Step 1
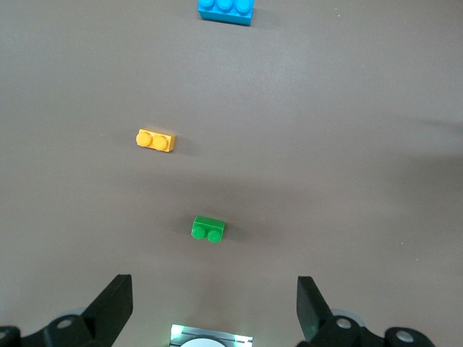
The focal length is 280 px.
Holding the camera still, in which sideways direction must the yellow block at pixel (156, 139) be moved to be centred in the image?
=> Right
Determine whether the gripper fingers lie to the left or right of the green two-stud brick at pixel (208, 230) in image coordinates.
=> Right
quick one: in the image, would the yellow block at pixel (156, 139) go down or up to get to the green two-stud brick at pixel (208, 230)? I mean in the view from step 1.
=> Down
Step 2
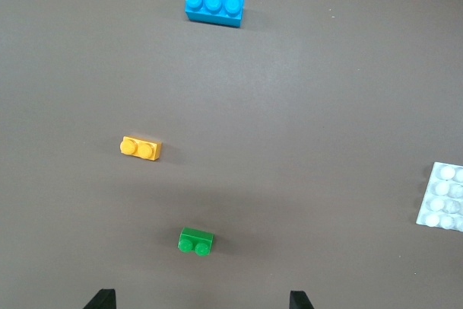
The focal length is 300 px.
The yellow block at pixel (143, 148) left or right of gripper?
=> Left
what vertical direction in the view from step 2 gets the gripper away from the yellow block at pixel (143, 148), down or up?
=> Down
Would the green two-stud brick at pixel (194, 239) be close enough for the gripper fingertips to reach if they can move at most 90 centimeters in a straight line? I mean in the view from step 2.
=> Yes
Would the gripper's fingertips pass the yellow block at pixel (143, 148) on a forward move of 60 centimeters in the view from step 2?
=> Yes
